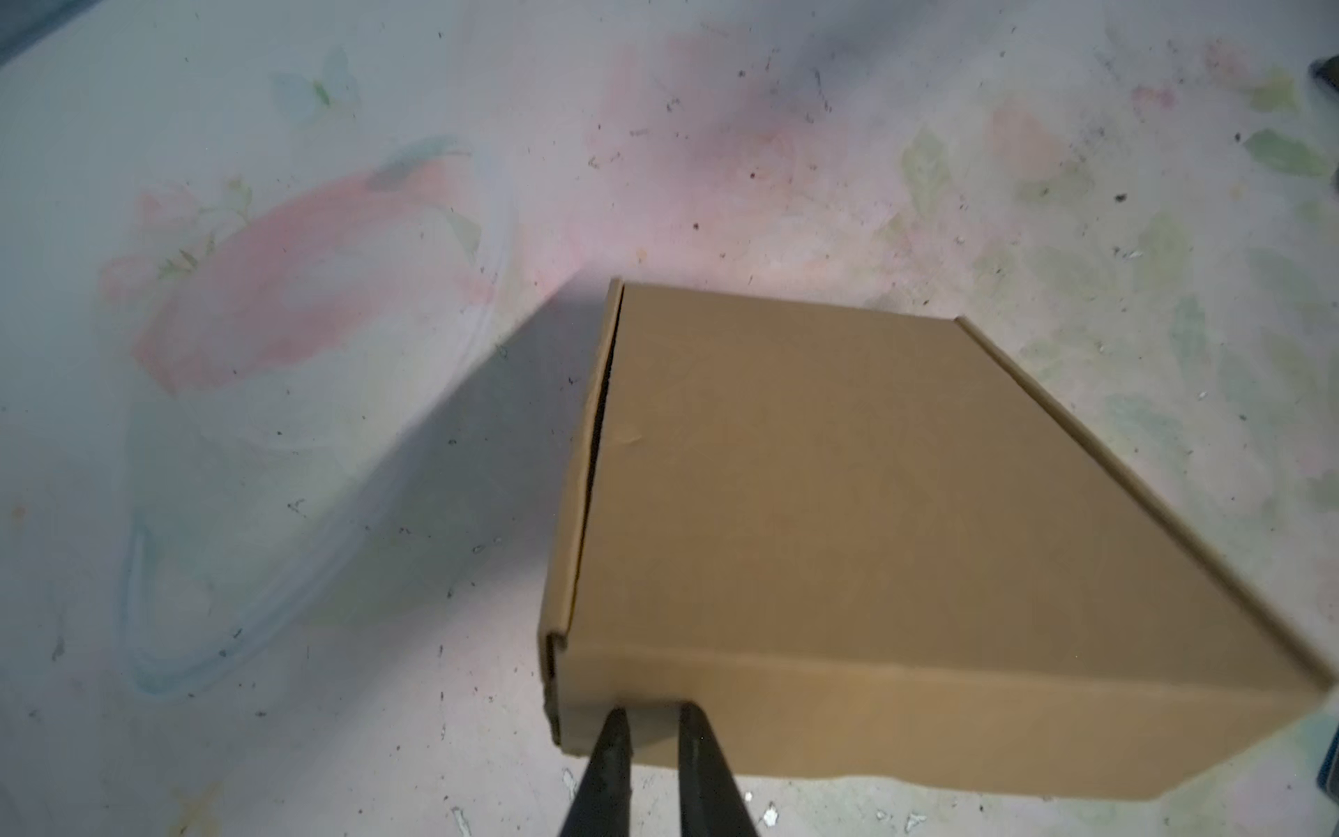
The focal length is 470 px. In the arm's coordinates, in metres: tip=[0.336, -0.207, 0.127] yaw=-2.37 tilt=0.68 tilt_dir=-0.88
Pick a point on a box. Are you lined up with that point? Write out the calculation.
Box: pixel (858, 553)
Where the gripper would land if lowered vertically: (647, 729)
Offset right in the picture: about 0.046 m
Offset up in the picture: about 0.032 m
Picture right, in the arm's axes = (cos(yaw), sin(yaw)) = (cos(-2.37), sin(-2.37)) = (-0.717, -0.697)
Picture up, in the arm's axes = (-sin(yaw), cos(yaw)) = (0.697, -0.717)
Move = offset right * picture right + offset up * picture up = 0.046 * (-0.717, -0.697) + 0.032 * (0.697, -0.717) = (-0.011, -0.055) m
Target = tip + move = (0.336, -0.207) + (-0.011, -0.055) = (0.325, -0.262) m
Distance to move = sqrt((-0.011)^2 + (-0.055)^2) = 0.056 m
Lined up (within 0.02 m)? 0.056 >= 0.02, so no
